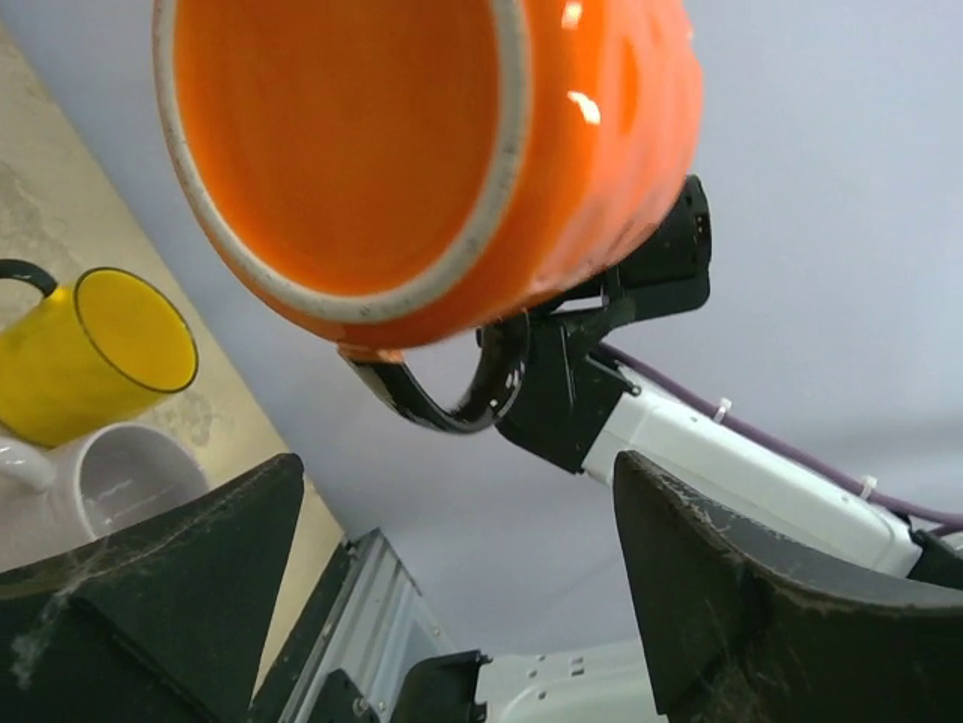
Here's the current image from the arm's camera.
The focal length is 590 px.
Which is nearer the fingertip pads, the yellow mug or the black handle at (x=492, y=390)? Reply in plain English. The black handle — that one's closer.
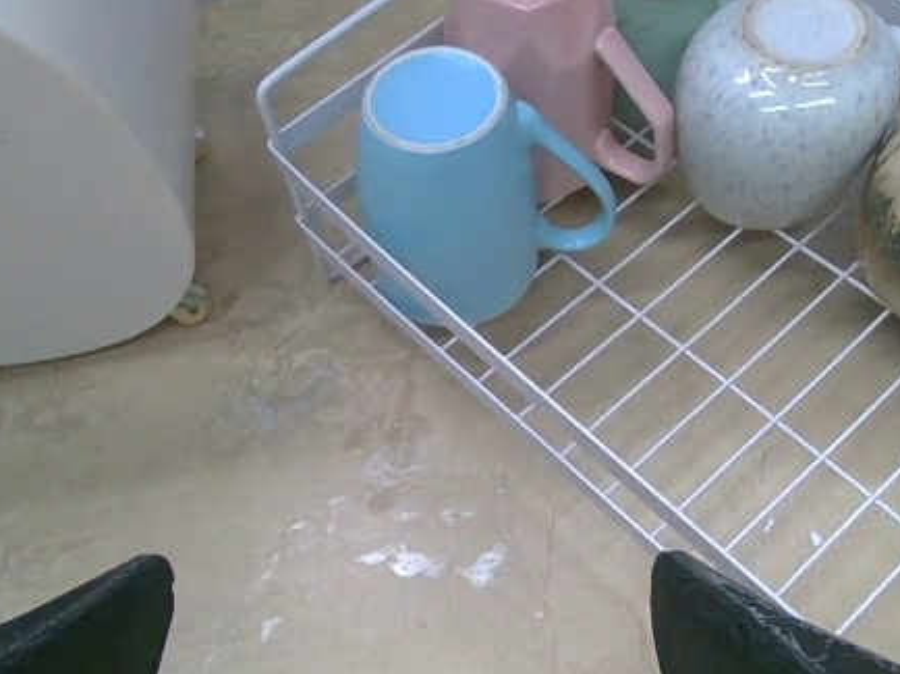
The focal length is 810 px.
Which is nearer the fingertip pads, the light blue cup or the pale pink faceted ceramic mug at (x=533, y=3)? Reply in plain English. The light blue cup — that one's closer.
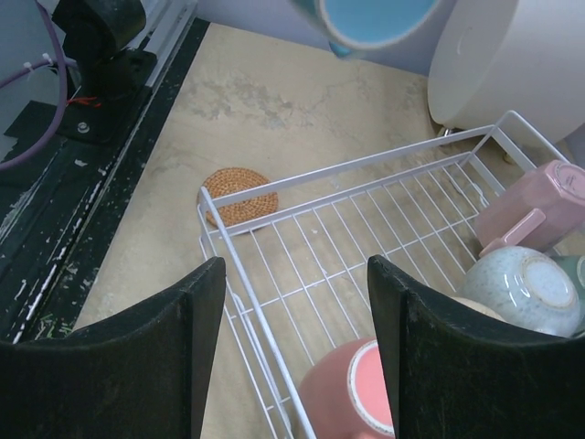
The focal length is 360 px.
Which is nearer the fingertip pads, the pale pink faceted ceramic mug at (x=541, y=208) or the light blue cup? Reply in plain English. The light blue cup — that one's closer.
